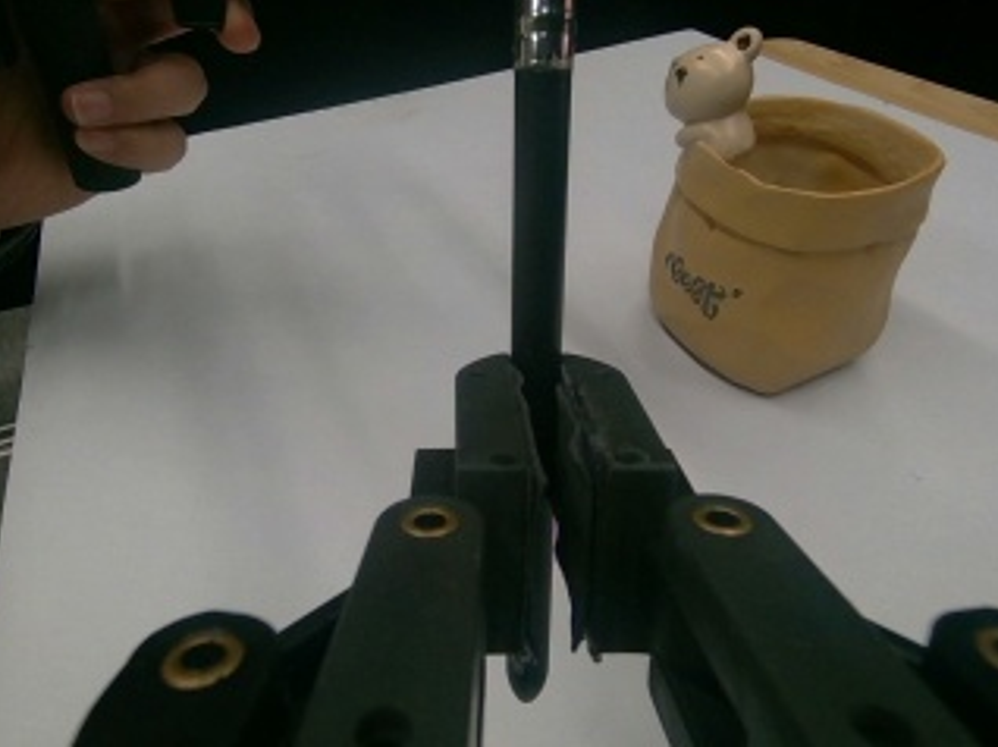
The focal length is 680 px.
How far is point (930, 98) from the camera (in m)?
0.467
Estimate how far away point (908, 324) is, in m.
0.263
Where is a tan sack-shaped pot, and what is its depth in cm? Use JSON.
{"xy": [792, 221], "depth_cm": 19.6}
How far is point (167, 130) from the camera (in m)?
0.255
